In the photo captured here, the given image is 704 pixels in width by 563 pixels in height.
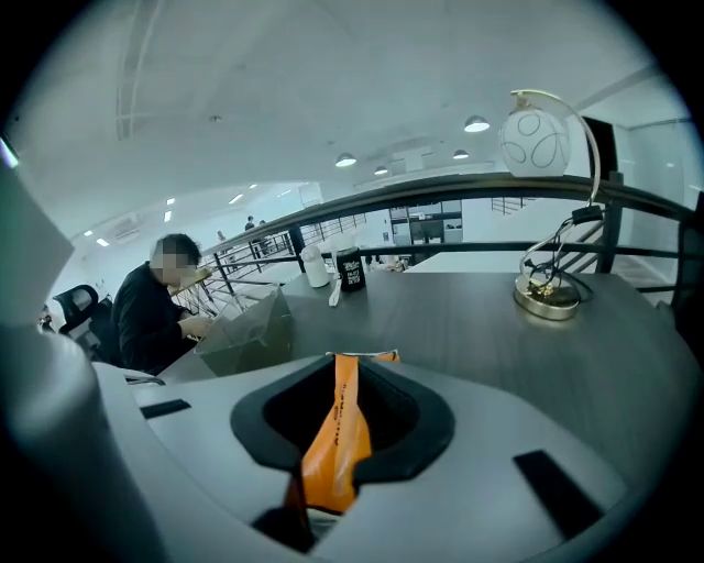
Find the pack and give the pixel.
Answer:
(336, 440)

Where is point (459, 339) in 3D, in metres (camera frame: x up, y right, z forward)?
(-0.102, 0.180, 0.237)

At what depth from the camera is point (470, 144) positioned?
11.458 ft

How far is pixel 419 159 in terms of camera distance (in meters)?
4.539

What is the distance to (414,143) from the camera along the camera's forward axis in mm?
4059

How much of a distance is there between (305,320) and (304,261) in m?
0.203

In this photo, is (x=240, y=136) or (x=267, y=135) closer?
(x=240, y=136)

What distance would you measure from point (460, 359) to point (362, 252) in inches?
21.23

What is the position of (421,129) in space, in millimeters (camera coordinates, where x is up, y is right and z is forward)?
(3975, 1930, 3400)

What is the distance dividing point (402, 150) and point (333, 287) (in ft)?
19.210

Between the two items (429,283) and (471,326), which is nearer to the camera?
(471,326)

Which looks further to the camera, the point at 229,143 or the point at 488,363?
the point at 229,143

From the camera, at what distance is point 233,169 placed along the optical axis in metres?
2.593

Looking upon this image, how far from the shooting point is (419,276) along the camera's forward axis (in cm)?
46.2

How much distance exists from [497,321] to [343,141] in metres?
5.182

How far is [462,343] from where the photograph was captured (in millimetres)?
228

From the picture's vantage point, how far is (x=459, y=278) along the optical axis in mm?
398

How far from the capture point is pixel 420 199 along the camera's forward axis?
1.613 feet
